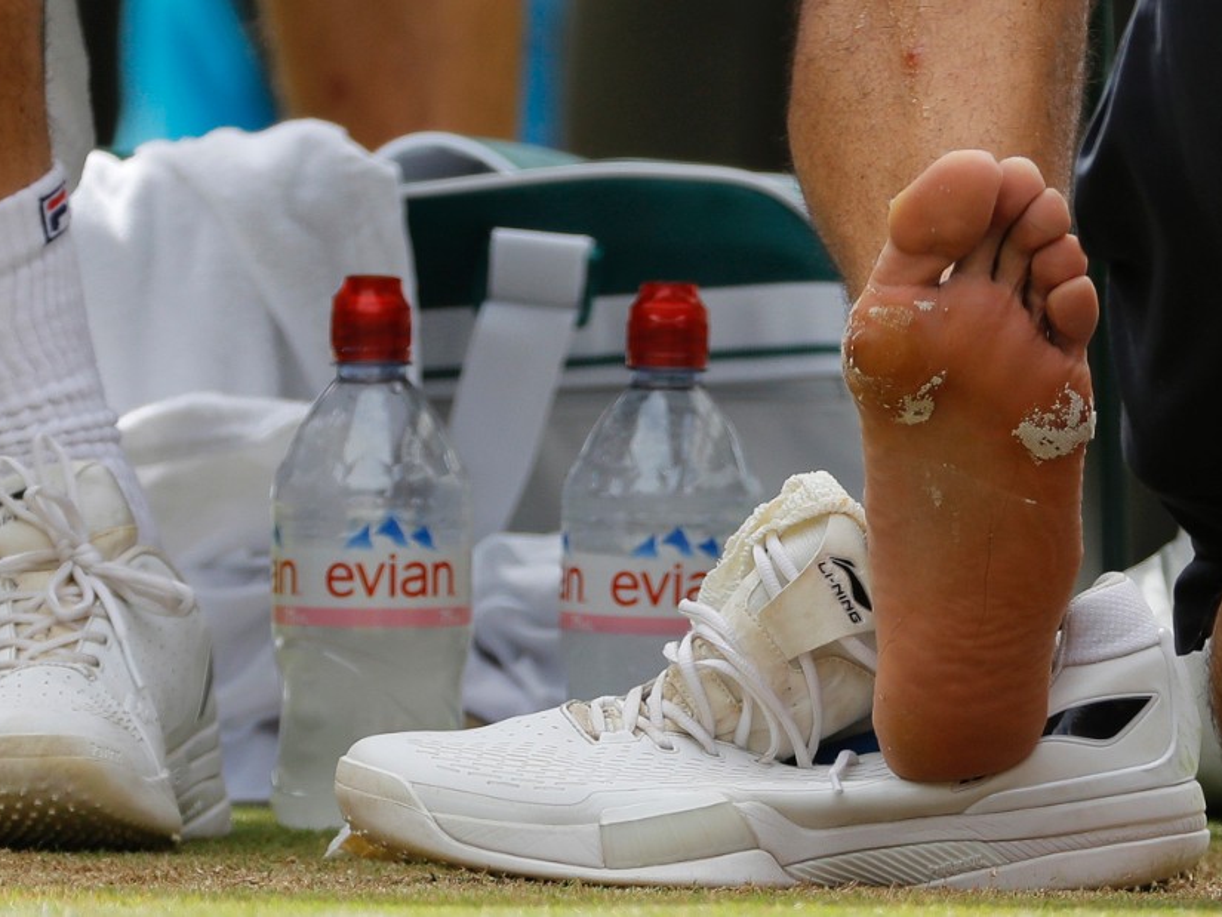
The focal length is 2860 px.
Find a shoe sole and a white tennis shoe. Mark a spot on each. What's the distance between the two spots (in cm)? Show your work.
Shoe sole: pixel (852, 857), depth ~ 96.7 cm
White tennis shoe: pixel (787, 788), depth ~ 97.0 cm
Offset across the image ~ 3.1 cm
Depth offset = 97.0 - 96.7 = 0.3 cm
Distance = sqrt(offset across the image**2 + depth offset**2) = sqrt(3.1**2 + 0.3**2) = 3.1 cm
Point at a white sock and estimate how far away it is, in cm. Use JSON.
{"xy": [8, 332], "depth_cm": 115.8}
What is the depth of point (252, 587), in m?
1.401
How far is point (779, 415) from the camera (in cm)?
148.6
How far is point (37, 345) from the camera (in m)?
1.167
